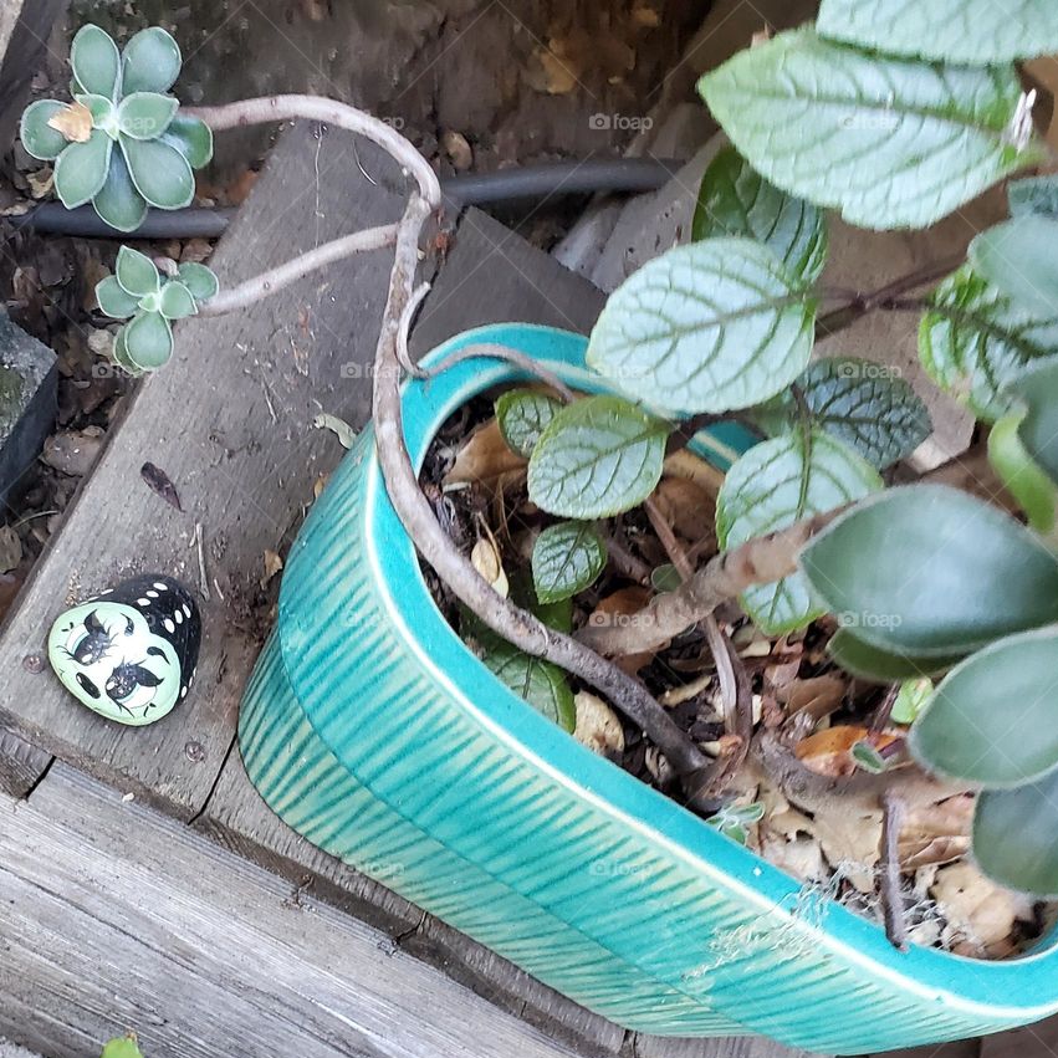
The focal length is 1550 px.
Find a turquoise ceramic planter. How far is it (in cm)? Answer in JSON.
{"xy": [570, 811], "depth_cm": 55.2}
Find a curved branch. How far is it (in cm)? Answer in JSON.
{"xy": [458, 563], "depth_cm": 55.7}
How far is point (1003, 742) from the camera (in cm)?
43.3
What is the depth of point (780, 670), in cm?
65.9
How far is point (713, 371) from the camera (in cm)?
51.7
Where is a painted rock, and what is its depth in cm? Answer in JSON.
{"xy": [129, 649], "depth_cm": 65.3}
